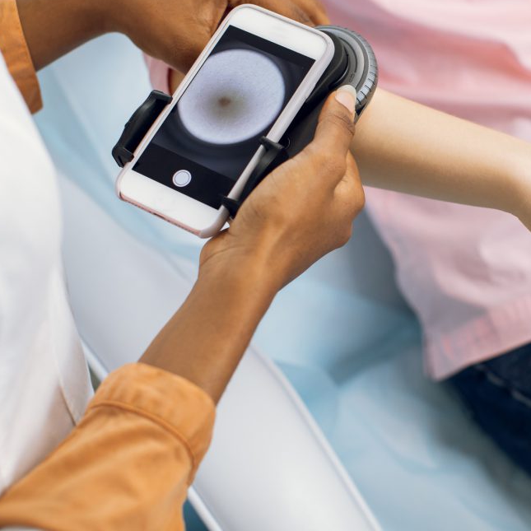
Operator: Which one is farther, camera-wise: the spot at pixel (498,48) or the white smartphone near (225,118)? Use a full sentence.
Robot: Depth comparison of the spot at pixel (498,48) and the white smartphone near (225,118): the farther is the spot at pixel (498,48).
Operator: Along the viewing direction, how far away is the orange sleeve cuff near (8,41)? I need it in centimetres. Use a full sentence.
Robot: The estimated depth of the orange sleeve cuff near (8,41) from the camera is 81.8 centimetres.
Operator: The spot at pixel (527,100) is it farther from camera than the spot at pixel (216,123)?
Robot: Yes.
